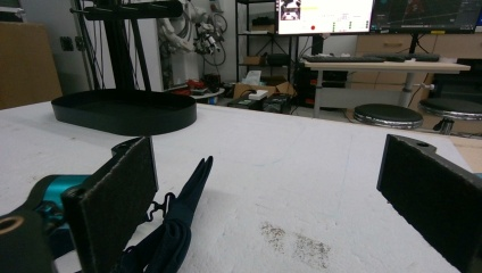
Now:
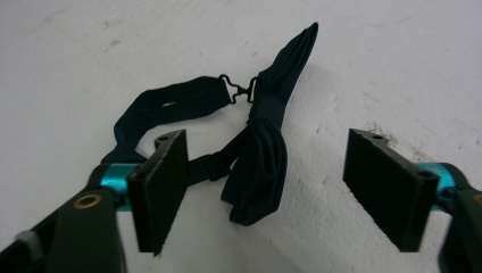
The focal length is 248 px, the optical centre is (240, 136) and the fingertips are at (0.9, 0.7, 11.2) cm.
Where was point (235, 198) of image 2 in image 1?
out of view
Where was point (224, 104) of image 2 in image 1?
[143, 220]
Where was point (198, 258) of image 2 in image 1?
out of view
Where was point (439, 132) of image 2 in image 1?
[311, 221]
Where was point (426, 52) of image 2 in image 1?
[293, 177]
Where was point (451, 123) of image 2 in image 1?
[317, 214]
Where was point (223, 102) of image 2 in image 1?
[142, 219]
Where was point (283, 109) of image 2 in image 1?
[191, 214]
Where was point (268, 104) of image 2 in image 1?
[179, 209]
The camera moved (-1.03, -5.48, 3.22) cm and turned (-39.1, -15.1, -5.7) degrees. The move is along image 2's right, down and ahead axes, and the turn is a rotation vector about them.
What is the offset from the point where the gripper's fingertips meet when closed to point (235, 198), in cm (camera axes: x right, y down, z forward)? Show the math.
Match in image 1: out of view, so can't triangulate
Estimated depth ≈ 12.3 cm
Right of the camera = (x − centre x) × depth / focal length = (235 − 240) × 12.3 / 248 = -0.2 cm
Down from the camera = (y − centre y) × depth / focal length = (198 − 136) × 12.3 / 248 = 3.1 cm
Offset = (right, down, depth) − fingertips = (-0.2, 3.1, 12.3) − (0.9, 0.7, 11.2) = (-1.1, 2.4, 1.1) cm
Between the fingers? no
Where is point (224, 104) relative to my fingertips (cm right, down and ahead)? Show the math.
Match in image 1: (143, 220)
Lens distortion: small
Without the rotation = (143, 220) rotated by (39.1, 15.1, 5.7) degrees = (215, 37)
Shift in y = 37 − 104 = -67 px
Pixels from centre = 37 − 136 = -99 px
Depth = (focal length × move down − pixels from centre × move ahead) / shift = (248 × (-5.48) − (-99) × 3.22) / (-67) = (-1359.04 − (-318.78)) / (-67) = -1040.26 / (-67) = 15.5 cm
Right of the camera = (x − centre x) × depth / focal length = (224 − 240) × 15.5 / 248 = -1.0 cm
Down from the camera = (y − centre y) × depth / focal length = (104 − 136) × 15.5 / 248 = -2.0 cm
Offset = (right, down, depth) − fingertips = (-1.0, -2.0, 15.5) − (0.9, 0.7, 11.2) = (-1.9, -2.7, 4.3) cm
Between the fingers? no
